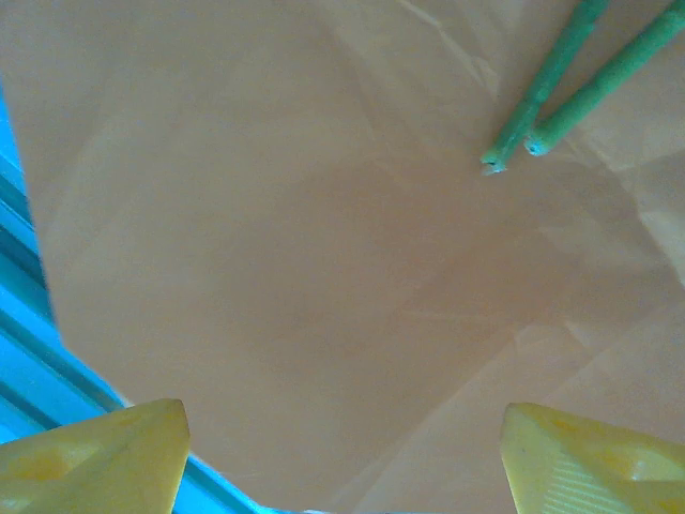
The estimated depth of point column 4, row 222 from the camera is 13 centimeters.
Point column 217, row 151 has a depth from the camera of 12 centimeters.
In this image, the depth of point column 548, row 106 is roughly 10 centimeters.
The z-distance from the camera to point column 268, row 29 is 10 centimeters.
